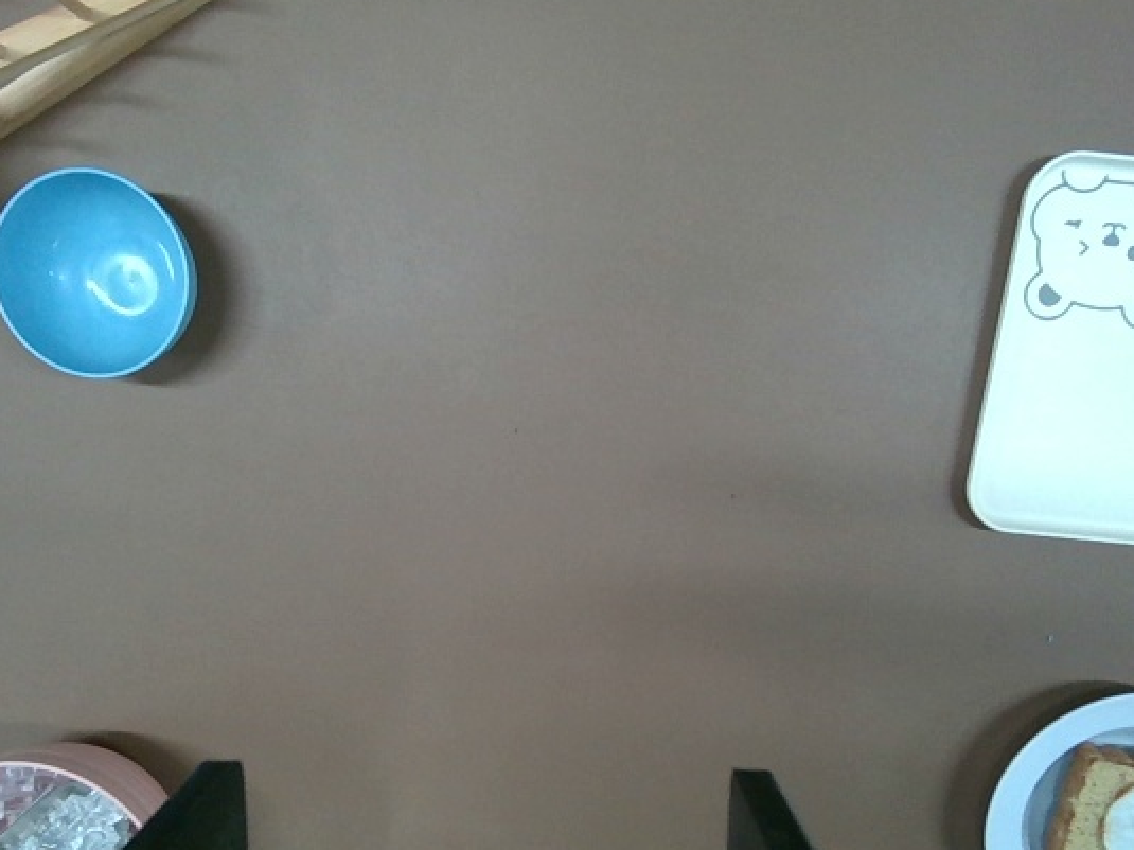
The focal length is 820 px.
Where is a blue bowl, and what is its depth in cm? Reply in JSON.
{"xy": [90, 259], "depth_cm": 57.4}
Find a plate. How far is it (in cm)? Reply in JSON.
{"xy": [1096, 408], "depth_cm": 59.2}
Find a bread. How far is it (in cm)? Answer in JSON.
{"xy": [1101, 770], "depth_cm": 59.4}
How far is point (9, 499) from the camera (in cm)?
62.0
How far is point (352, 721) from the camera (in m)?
0.647
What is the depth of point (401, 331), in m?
0.593
